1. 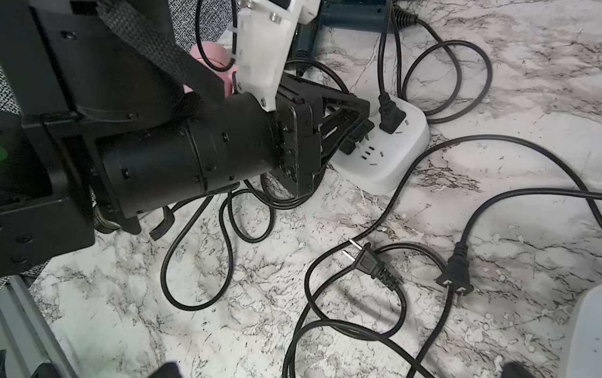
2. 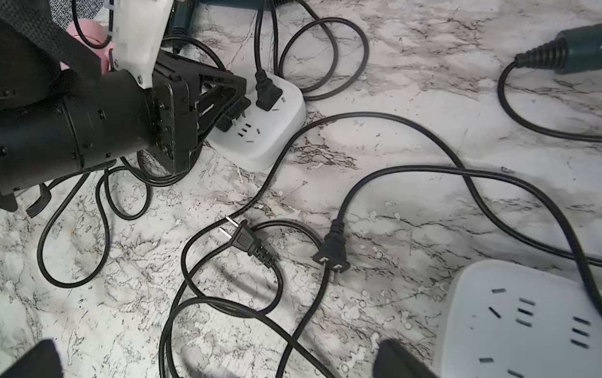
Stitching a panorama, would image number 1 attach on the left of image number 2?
yes

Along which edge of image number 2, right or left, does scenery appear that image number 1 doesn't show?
right

